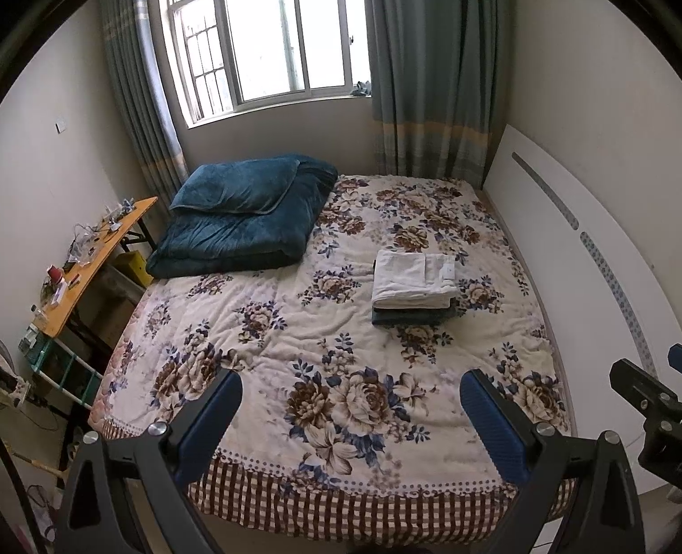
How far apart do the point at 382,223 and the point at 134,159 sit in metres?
2.164

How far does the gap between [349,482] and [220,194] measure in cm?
132.7

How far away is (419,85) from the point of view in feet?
4.157

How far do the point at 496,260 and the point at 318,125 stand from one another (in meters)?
1.403

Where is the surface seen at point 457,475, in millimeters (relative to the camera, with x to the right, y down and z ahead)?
(305, 521, 532)

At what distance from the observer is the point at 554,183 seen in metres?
0.870

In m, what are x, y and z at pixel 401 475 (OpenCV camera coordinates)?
(0.154, 0.511, 0.560)

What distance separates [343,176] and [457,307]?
110.8cm

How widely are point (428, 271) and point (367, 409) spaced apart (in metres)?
0.477

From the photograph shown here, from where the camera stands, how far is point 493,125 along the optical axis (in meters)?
1.344

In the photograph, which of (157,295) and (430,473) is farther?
(157,295)

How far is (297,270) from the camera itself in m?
1.123

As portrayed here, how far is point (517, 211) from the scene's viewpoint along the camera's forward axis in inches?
46.09

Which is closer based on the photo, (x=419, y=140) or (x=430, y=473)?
(x=430, y=473)

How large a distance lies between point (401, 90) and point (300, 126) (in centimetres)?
72.1

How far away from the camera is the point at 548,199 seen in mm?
917

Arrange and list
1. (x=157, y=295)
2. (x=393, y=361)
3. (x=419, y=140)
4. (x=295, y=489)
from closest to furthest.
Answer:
(x=295, y=489) → (x=393, y=361) → (x=157, y=295) → (x=419, y=140)

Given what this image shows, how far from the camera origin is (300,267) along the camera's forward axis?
1.131m

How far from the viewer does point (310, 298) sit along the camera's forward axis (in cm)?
101.2

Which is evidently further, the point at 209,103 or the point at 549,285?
the point at 209,103

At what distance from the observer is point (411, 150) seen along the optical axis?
5.288 ft

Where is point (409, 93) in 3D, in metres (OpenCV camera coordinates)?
(0.395, -1.105, 1.331)

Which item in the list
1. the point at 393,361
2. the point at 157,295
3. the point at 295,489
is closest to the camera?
the point at 295,489
